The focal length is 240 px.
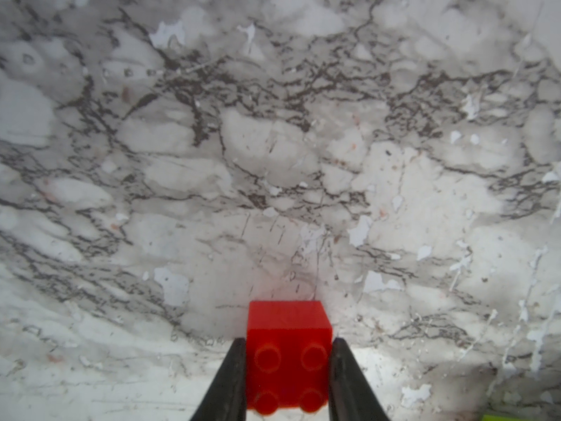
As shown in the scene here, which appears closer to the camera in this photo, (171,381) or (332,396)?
(332,396)

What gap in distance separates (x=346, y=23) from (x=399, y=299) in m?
0.110

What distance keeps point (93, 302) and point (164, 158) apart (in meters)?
0.065

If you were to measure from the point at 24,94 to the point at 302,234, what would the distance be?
0.114 m

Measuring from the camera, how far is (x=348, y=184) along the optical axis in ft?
0.323

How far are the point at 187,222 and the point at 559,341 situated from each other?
0.188 meters

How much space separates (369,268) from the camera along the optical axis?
10.4cm

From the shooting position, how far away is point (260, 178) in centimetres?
9.6

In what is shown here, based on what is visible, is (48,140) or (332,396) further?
(48,140)

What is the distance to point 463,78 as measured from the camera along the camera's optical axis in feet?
0.312

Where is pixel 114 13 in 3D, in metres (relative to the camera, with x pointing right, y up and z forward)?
(-0.059, 0.065, 0.086)

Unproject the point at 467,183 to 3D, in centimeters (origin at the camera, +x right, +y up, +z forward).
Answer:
(8.1, 1.1, 10.1)

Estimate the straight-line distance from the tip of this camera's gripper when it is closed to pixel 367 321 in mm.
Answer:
42

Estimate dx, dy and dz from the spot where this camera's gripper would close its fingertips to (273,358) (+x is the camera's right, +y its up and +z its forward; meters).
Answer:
(-0.004, 0.007, -0.018)

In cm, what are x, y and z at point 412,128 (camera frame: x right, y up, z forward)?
(5.4, 3.2, 9.7)

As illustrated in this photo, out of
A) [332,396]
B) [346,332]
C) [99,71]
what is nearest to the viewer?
[332,396]

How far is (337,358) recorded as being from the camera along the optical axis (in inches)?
2.93

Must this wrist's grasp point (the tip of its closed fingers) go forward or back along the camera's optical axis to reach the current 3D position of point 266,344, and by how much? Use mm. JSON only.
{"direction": "back", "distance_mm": 17}

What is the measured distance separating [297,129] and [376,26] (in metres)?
0.047

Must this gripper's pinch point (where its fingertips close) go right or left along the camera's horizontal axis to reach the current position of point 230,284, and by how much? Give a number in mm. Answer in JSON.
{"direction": "left", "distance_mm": 23}

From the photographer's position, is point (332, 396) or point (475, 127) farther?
point (475, 127)

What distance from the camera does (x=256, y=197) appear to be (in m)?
0.097

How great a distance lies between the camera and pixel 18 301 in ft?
0.321

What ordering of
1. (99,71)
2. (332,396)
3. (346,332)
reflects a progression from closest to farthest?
(332,396)
(99,71)
(346,332)

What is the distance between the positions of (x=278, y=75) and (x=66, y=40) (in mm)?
76

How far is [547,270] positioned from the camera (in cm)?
10.9

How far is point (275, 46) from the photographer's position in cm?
9.0
